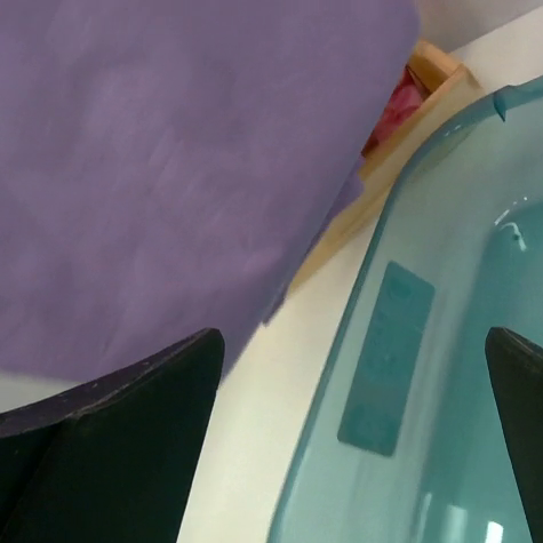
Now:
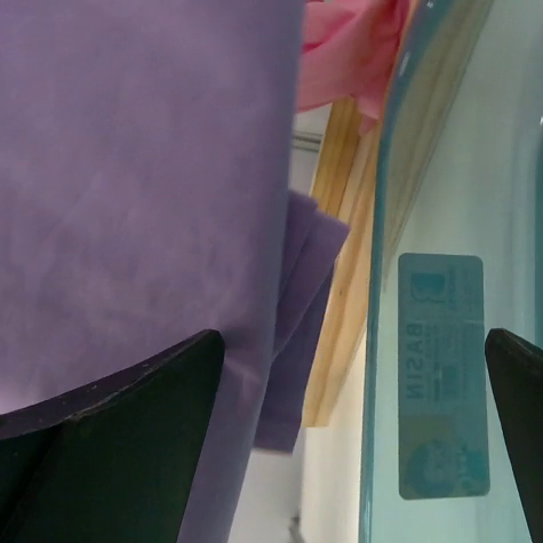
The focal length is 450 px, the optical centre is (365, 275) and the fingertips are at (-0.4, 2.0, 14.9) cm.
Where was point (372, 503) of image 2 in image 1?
[311, 433]
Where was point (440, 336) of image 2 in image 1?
[396, 330]
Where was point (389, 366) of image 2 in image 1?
[357, 336]
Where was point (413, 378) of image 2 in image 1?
[371, 352]
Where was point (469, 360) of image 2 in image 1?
[407, 355]
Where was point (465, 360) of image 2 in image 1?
[405, 355]
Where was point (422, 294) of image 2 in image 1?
[394, 294]
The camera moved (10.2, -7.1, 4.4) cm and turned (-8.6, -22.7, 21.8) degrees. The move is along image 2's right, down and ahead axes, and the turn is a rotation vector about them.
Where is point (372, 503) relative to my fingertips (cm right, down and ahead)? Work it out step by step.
Same point in image 1: (311, 433)
Lens distortion: small
Without the rotation = (311, 433) rotated by (8.6, 22.7, -21.8) degrees = (539, 342)
Disparity in x = 539 - 372 = 167 px
Pixels from centre = 539 - 365 = 174 px
Depth = (focal length * move right - pixels from centre * move ahead) / disparity = (450 * 10.2 - 174 * 4.4) / 167 = (4590 - 765.6) / 167 = 3824.4 / 167 = 22.9 cm
Right of the camera = (x - centre x) * depth / focal length = (372 - 365) * 22.9 / 450 = 0.4 cm
Down from the camera = (y - centre y) * depth / focal length = (503 - 275) * 22.9 / 450 = 11.6 cm
From the fingertips = (right, down, depth) - fingertips = (0.4, 11.6, 22.9) - (-0.4, 2.0, 14.9) = (0.8, 9.6, 8.0) cm
Would closing now pinch that exact spot? no
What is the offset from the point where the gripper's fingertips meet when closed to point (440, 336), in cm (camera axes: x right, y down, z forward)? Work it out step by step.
Same point in image 1: (396, 330)
Lens distortion: small
Without the rotation = (396, 330) rotated by (8.6, 22.7, -21.8) degrees = (594, 212)
Disparity in x = 594 - 440 = 154 px
Pixels from centre = 594 - 365 = 229 px
Depth = (focal length * move right - pixels from centre * move ahead) / disparity = (450 * 10.2 - 229 * 4.4) / 154 = (4590 - 1007.6) / 154 = 3582.4 / 154 = 23.3 cm
Right of the camera = (x - centre x) * depth / focal length = (440 - 365) * 23.3 / 450 = 3.9 cm
Down from the camera = (y - centre y) * depth / focal length = (336 - 275) * 23.3 / 450 = 3.2 cm
From the fingertips = (right, down, depth) - fingertips = (3.9, 3.2, 23.3) - (-0.4, 2.0, 14.9) = (4.3, 1.2, 8.4) cm
Would closing now pinch that exact spot? no
